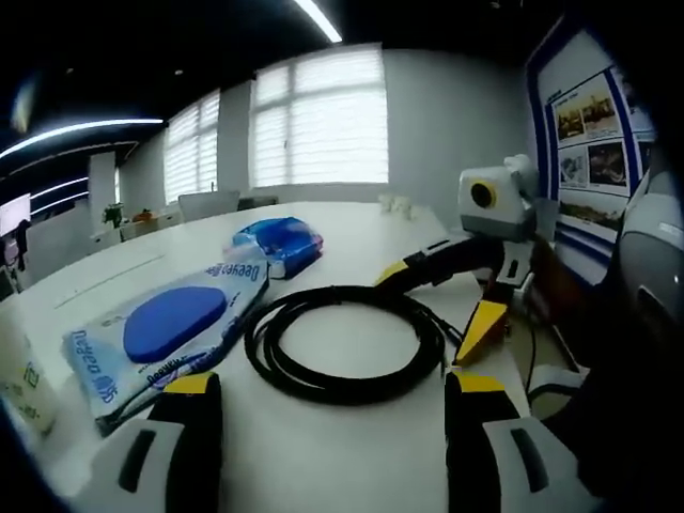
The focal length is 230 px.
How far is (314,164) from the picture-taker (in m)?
2.246

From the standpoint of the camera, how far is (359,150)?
2029 mm

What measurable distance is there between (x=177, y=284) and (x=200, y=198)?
1.643m

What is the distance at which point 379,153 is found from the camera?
1964mm

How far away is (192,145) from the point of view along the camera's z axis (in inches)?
107.11

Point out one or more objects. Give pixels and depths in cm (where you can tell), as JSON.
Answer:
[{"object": "coiled cable", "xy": [344, 344]}, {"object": "blue disc", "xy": [171, 326], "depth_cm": 14.0}, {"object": "crinkly blue pouch", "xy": [278, 242], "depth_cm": 30.9}, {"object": "white table", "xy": [353, 241], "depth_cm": 44.3}]

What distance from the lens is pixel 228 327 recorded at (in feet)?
0.497

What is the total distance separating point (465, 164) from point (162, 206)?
489.4cm

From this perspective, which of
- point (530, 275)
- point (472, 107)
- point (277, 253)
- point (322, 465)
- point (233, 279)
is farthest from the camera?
point (472, 107)

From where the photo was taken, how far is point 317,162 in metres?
2.233

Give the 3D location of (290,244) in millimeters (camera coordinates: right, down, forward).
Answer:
(-68, -39, 322)

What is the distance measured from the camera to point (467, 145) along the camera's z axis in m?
1.566

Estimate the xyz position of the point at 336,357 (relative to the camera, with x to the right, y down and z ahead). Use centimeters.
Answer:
(-0.1, 5.7, 14.2)

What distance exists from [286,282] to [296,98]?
272.5 cm

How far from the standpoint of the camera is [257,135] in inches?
92.59

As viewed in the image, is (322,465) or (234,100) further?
(234,100)

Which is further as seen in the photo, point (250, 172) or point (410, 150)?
point (250, 172)

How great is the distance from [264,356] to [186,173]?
4.105 metres
